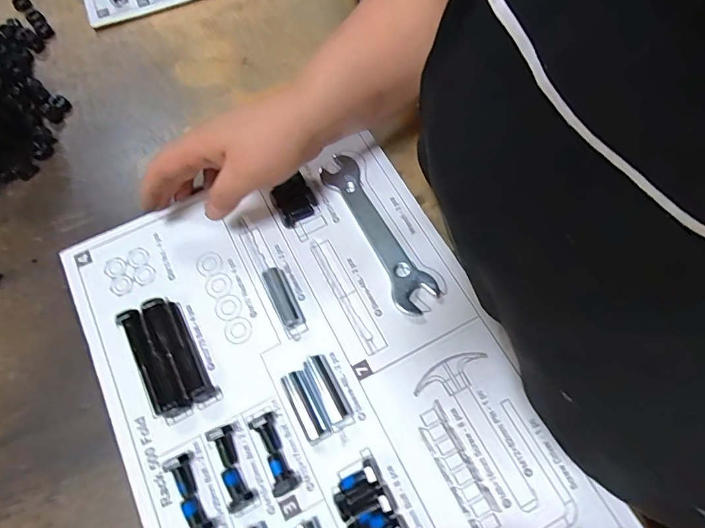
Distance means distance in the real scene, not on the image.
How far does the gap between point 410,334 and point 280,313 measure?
0.100 metres

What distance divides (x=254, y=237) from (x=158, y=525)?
0.702 ft

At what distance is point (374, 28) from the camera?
314mm

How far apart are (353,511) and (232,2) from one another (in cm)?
50.2

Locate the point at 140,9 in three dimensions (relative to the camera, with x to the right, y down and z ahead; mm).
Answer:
(-229, -274, 491)

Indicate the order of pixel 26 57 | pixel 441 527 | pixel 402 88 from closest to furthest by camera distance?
pixel 441 527
pixel 402 88
pixel 26 57

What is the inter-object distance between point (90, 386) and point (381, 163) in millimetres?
293

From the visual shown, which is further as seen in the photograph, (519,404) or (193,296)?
(193,296)

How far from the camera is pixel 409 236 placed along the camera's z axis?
370mm

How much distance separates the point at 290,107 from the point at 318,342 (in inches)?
6.68

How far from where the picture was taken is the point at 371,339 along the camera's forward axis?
34.1 centimetres

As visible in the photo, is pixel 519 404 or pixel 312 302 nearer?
pixel 519 404

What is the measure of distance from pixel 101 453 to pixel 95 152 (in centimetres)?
26.6

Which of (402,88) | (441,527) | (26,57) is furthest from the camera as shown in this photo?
(26,57)

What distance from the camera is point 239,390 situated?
0.330 m

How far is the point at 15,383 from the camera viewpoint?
34.0 cm

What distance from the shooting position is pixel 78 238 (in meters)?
0.384

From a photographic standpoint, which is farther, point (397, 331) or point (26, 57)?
point (26, 57)

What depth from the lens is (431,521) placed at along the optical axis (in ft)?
0.962

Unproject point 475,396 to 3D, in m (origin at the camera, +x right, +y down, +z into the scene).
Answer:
(0.086, 0.093, 0.320)

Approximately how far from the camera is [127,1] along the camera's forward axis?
1.608 feet

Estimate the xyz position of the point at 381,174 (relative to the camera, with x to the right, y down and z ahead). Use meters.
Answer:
(0.025, -0.078, 0.397)

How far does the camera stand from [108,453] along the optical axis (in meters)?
0.319
